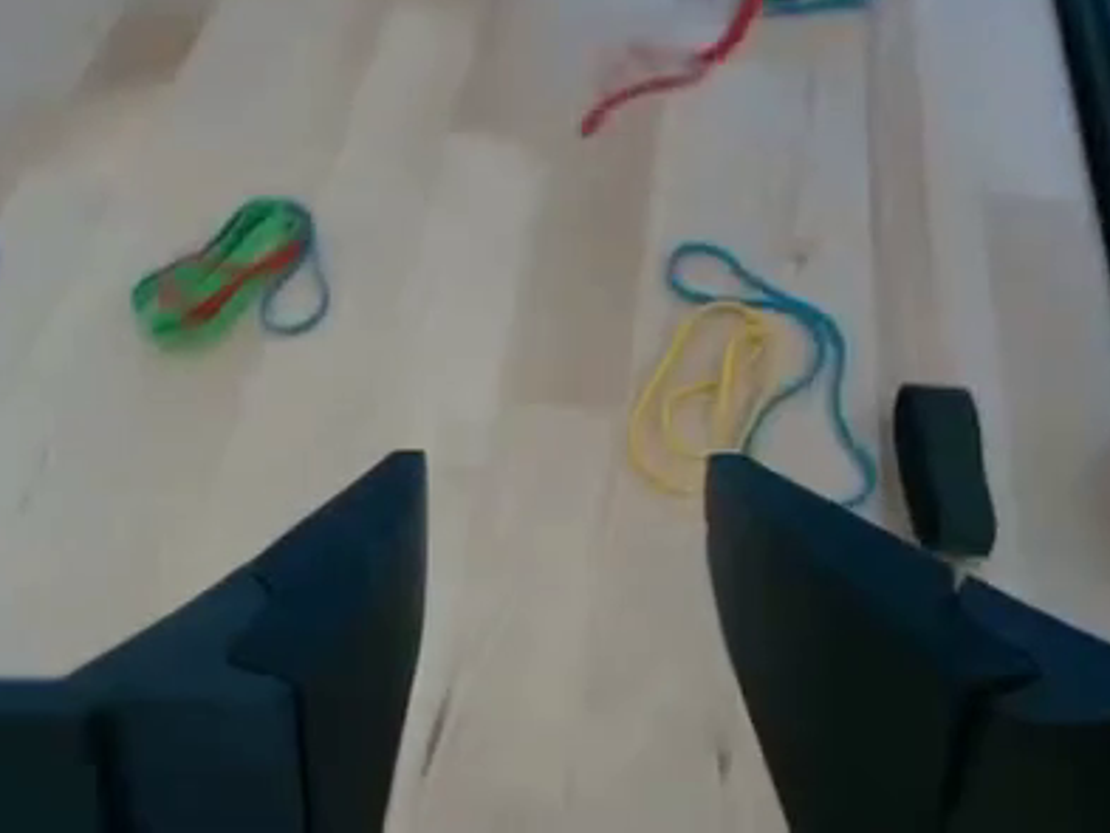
[request] How long do you think the small black block at (933, 413) is (cm)?
[reply] I'd guess 5.9 centimetres.
[request] how far away is the small black block at (933, 413) from the camera in this shot
I need it in cm.
[reply] 32.1 centimetres or so.
